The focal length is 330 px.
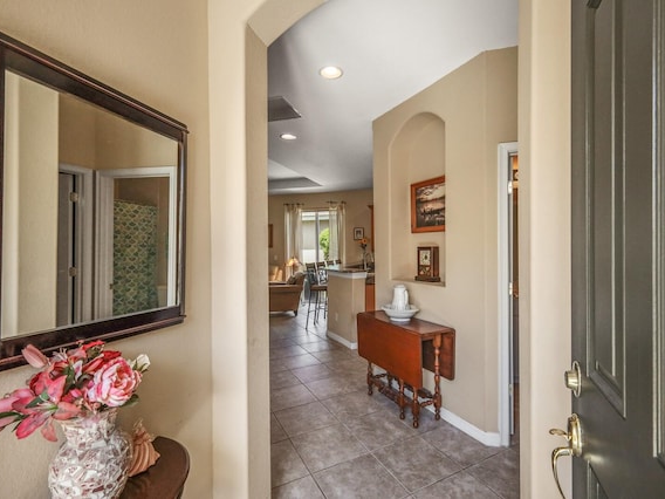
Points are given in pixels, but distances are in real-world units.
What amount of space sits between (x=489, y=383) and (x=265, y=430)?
157 cm

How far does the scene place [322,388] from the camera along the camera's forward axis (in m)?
3.32

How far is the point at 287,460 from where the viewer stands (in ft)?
7.13

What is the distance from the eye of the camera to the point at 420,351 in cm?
242

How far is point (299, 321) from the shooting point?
6526mm

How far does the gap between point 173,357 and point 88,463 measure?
499 millimetres

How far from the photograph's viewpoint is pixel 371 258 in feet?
27.5

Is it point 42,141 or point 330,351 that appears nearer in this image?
point 42,141

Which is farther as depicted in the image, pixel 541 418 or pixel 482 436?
pixel 482 436

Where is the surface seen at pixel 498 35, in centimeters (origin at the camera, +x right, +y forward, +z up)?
(104, 204, 134)

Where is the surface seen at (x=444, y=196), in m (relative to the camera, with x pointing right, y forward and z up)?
(0.98, 2.87, 0.46)

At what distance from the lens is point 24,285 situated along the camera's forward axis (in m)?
0.86

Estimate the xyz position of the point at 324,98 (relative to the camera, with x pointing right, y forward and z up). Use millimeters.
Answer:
(-62, 3077, 1383)

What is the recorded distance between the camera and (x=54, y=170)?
0.92 meters

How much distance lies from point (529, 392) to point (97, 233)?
1.48 m

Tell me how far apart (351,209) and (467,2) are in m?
7.18

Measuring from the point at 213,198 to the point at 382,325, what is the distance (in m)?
1.84

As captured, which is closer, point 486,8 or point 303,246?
point 486,8

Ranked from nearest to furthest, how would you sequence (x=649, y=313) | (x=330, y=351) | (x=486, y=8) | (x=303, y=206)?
(x=649, y=313) → (x=486, y=8) → (x=330, y=351) → (x=303, y=206)

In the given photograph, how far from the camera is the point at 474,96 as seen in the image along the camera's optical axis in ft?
7.62

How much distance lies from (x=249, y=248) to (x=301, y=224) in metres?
7.96

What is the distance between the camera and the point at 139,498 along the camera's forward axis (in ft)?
3.08

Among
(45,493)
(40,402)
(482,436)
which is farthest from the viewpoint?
(482,436)
